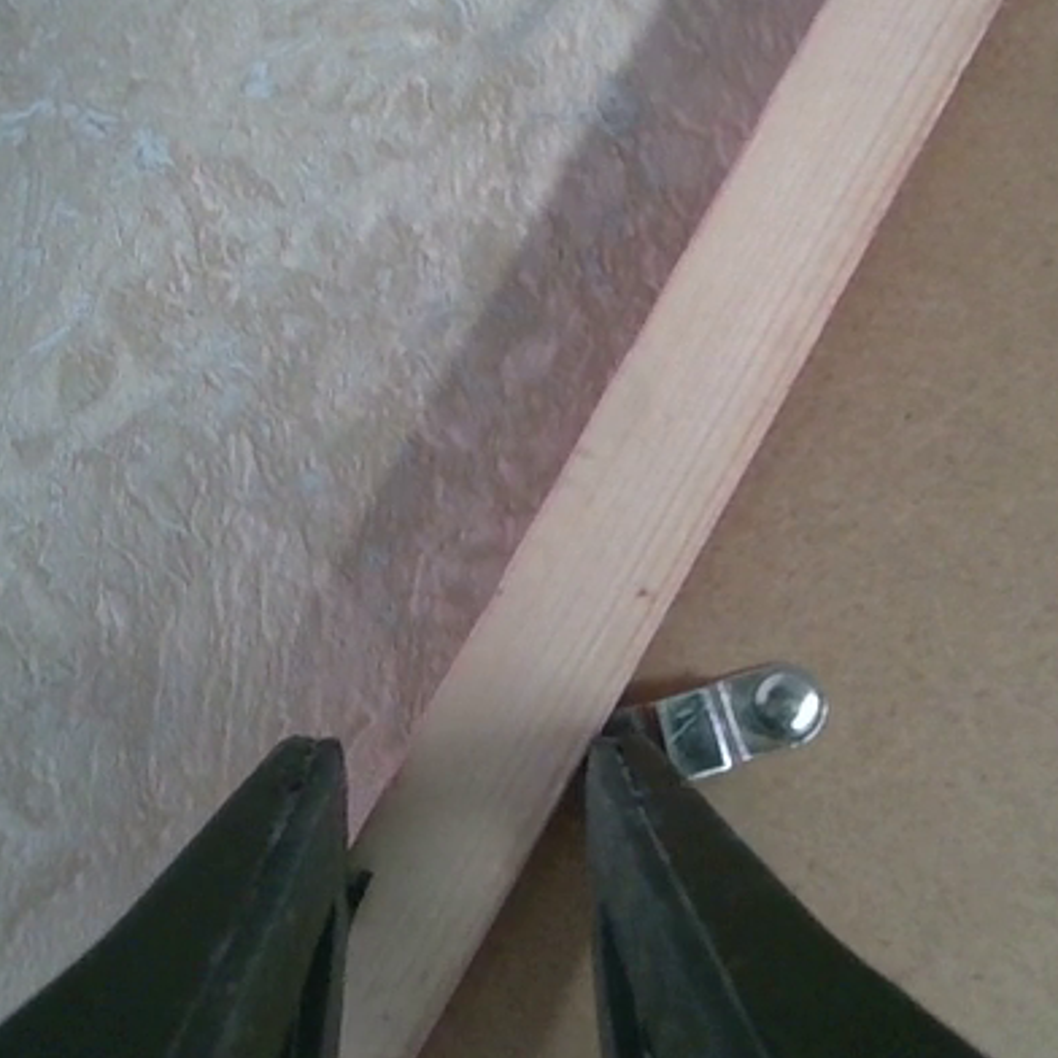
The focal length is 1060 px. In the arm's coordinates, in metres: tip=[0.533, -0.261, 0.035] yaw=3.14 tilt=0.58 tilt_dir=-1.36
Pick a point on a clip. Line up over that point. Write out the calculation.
Clip: pixel (746, 719)
Going straight down, the gripper lands at: (477, 784)
Gap right in the picture: about 0.026 m
Gap up in the picture: about 0.005 m
Picture right, in the arm's axes = (cos(yaw), sin(yaw)) = (cos(3.14), sin(3.14)) = (-1.000, 0.002)
Picture up, in the arm's axes = (-sin(yaw), cos(yaw)) = (-0.002, -1.000)
Move = gap right * picture right + gap up * picture up = 0.026 * (-1.000, 0.002) + 0.005 * (-0.002, -1.000) = (-0.026, -0.005) m
Goal = tip + move = (0.533, -0.261) + (-0.026, -0.005) = (0.507, -0.266) m
Length of the move = sqrt((-0.026)^2 + (-0.005)^2) = 0.026 m
Lined up already (within 0.02 m)? 0.026 >= 0.02, so no
